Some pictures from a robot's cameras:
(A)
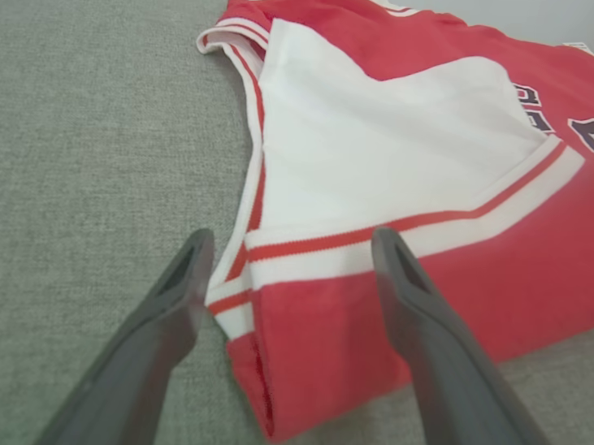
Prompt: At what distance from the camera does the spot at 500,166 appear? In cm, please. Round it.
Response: 17cm

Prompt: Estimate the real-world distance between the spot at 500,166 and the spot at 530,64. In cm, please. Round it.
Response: 18cm

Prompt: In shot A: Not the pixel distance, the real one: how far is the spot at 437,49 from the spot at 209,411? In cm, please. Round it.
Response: 25cm

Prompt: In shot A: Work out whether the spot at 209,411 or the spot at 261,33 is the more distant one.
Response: The spot at 261,33

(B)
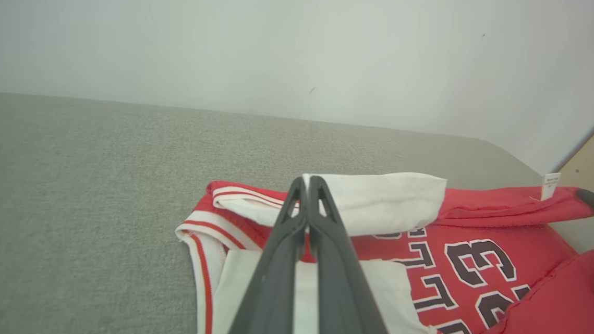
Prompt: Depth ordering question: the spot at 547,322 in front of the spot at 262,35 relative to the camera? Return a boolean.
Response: True

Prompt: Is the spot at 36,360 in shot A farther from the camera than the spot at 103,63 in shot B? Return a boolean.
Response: False

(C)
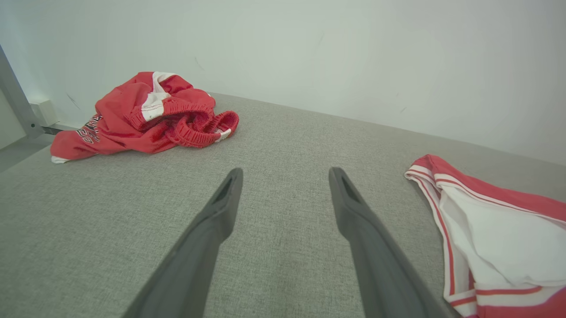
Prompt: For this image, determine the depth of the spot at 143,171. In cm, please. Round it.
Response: 23cm

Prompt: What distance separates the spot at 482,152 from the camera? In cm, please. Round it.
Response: 39cm

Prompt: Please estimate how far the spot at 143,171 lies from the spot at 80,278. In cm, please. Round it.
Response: 11cm

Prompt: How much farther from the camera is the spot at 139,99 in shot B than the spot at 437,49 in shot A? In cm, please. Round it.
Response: 21cm

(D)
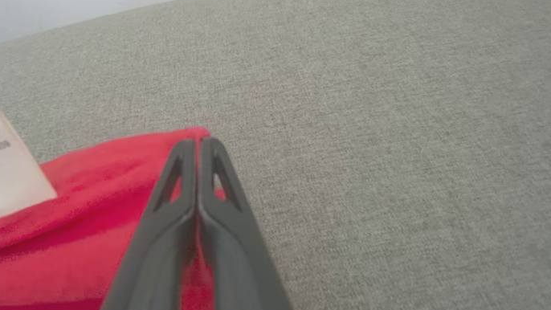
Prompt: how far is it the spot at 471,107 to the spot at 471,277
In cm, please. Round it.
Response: 8cm

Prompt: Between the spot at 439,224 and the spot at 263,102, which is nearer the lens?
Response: The spot at 439,224

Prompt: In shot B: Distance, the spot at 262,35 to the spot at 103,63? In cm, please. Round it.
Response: 27cm

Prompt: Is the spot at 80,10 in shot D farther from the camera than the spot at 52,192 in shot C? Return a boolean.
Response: True

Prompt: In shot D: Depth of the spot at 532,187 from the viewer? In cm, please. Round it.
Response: 16cm

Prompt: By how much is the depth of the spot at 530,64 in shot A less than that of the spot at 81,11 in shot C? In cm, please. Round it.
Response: 24cm

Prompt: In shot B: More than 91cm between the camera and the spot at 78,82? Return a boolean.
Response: False

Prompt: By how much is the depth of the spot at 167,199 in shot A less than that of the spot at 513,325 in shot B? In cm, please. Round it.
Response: 4cm

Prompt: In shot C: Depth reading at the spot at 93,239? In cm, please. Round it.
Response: 17cm

